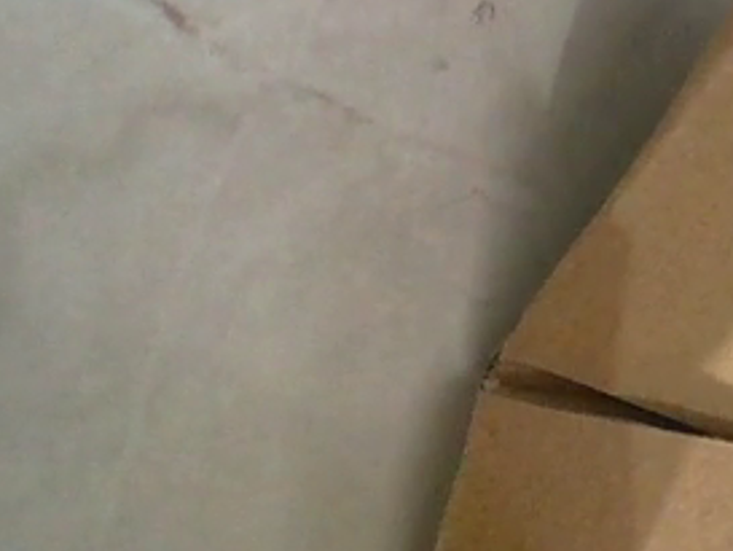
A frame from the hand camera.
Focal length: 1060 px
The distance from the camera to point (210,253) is 0.07 metres.
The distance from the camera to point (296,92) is 0.07 metres.
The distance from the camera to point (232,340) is 0.08 metres.
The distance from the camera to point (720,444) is 0.10 metres.
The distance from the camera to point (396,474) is 0.09 metres.
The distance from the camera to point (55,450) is 0.07 metres.
